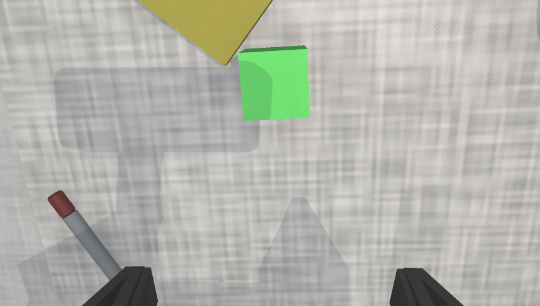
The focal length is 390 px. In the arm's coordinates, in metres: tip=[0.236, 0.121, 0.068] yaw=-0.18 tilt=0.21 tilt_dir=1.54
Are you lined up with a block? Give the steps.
Block: pixel (274, 83)
Where the gripper would land: (280, 146)
Gap right in the picture ≈ -0.003 m
Gap up in the picture ≈ 0.036 m
Picture right, in the arm's axes = (cos(yaw), sin(yaw)) = (cos(-0.18), sin(-0.18)) = (0.984, -0.179)
Picture up, in the arm's axes = (-sin(yaw), cos(yaw)) = (0.179, 0.984)
Move = gap right × picture right + gap up × picture up = -0.003 × (0.984, -0.179) + 0.036 × (0.179, 0.984) = (0.003, 0.036) m
Target = tip + move = (0.236, 0.121) + (0.003, 0.036) = (0.239, 0.157) m
Length of the move = √(0.003² + 0.036²) = 0.036 m
Lined up (within 0.02 m)? 0.036 ≥ 0.02, so no
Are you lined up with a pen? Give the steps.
Pen: pixel (84, 234)
Where the gripper would land: (280, 146)
Gap right in the picture ≈ -0.108 m
Gap up in the picture ≈ -0.050 m
Picture right, in the arm's axes = (cos(yaw), sin(yaw)) = (cos(-0.18), sin(-0.18)) = (0.984, -0.179)
Picture up, in the arm's axes = (-sin(yaw), cos(yaw)) = (0.179, 0.984)
Move = gap right × picture right + gap up × picture up = -0.108 × (0.984, -0.179) + (-0.050) × (0.179, 0.984) = (-0.115, -0.030) m
Target = tip + move = (0.236, 0.121) + (-0.115, -0.030) = (0.121, 0.091) m
Length of the move = √((-0.115)² + (-0.030)²) = 0.119 m
Lined up (within 0.02 m)? 0.119 ≥ 0.02, so no
